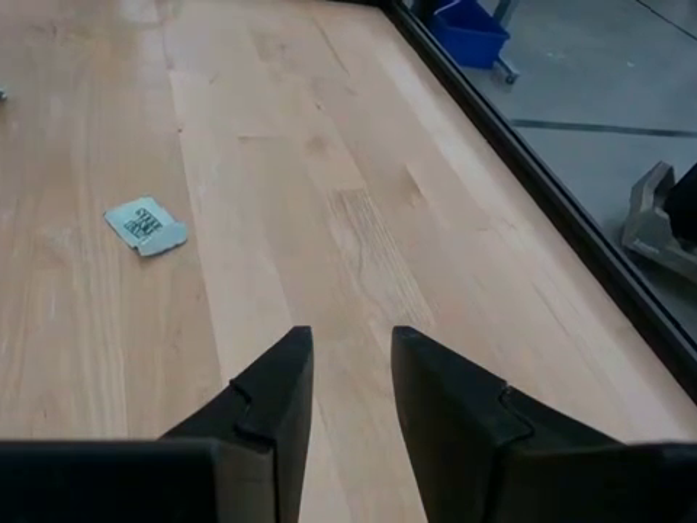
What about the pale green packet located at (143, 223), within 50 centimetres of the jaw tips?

yes

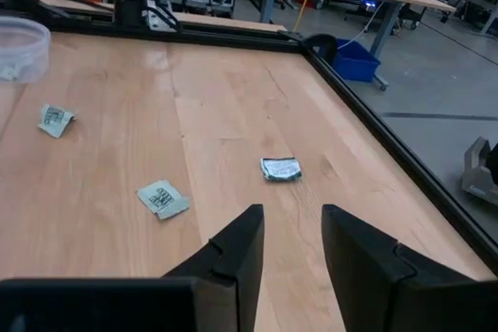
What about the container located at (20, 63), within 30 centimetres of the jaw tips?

no

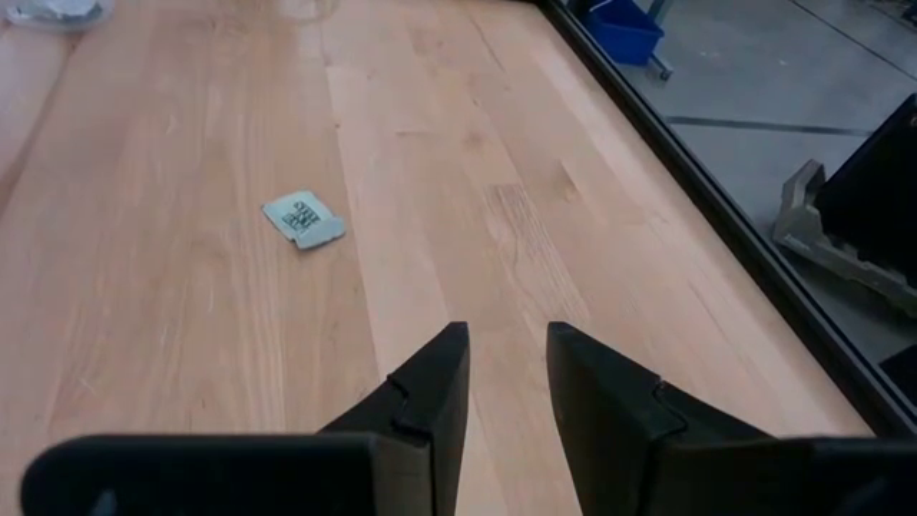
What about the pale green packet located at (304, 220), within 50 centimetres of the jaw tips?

yes

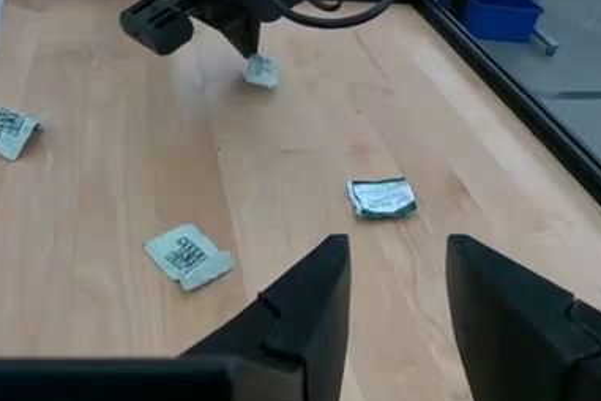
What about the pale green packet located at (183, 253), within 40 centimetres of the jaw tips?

yes

